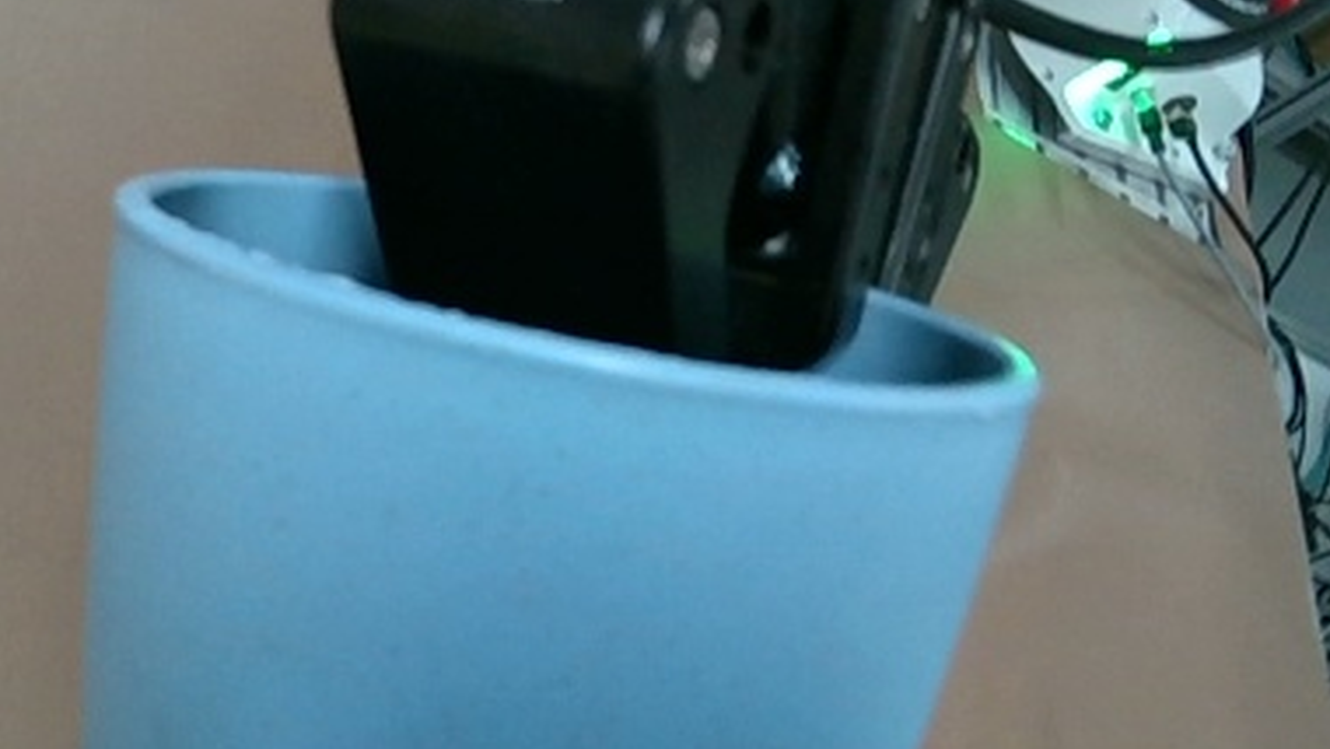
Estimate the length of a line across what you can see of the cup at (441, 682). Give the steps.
True size ≈ 7.3 cm
Edges: (88, 655), (925, 721)
Size in pixels = √((925 - 88)² + (721 - 655)²) = 840 px
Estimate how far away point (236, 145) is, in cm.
58.5
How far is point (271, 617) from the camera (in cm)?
10.2
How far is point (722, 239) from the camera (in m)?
0.133
